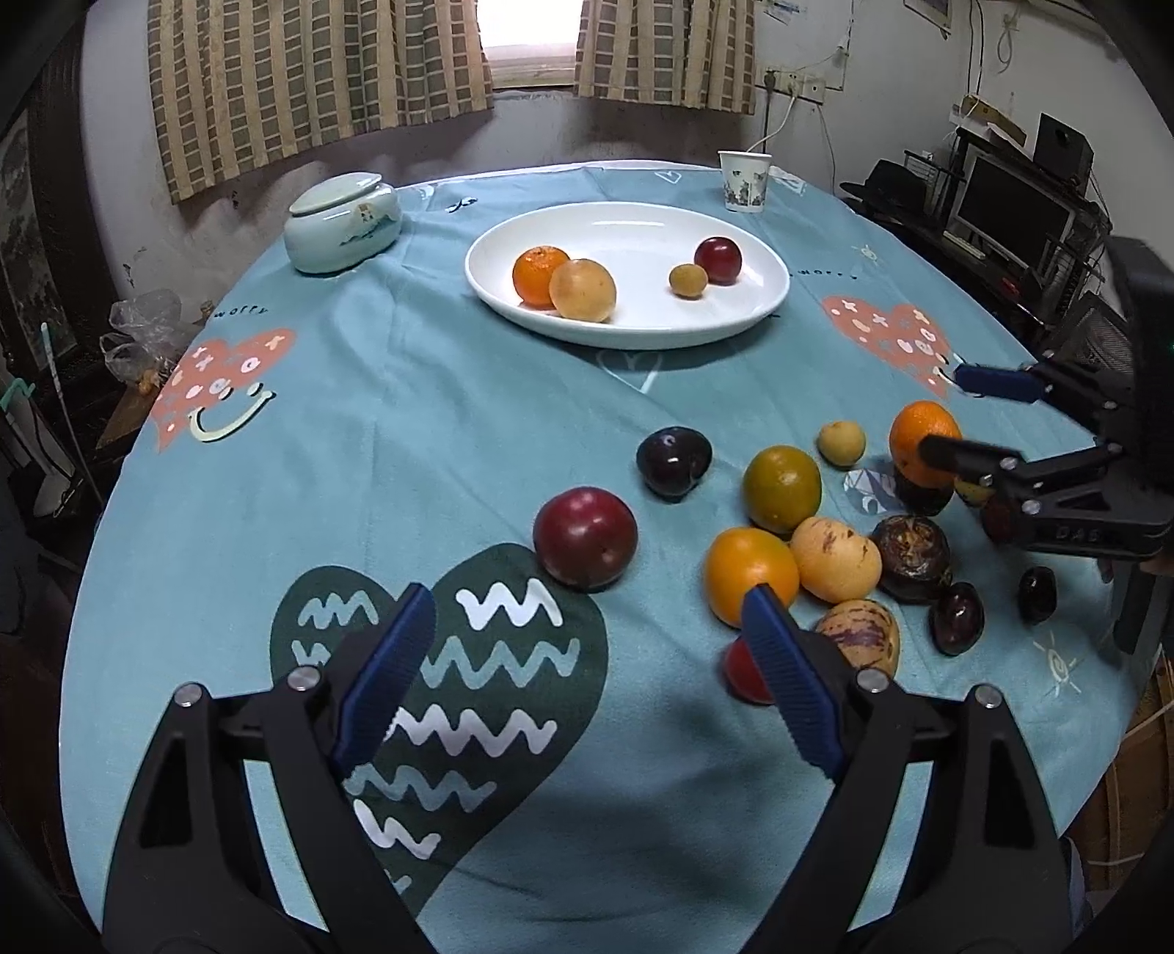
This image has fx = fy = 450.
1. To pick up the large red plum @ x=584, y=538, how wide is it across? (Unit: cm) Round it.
About 4 cm
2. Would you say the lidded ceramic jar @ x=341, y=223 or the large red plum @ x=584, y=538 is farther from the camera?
The lidded ceramic jar
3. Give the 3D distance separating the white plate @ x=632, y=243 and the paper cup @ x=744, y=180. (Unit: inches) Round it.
About 9 in
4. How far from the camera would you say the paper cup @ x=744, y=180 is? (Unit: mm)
About 468 mm
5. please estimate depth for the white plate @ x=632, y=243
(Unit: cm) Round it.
About 39 cm
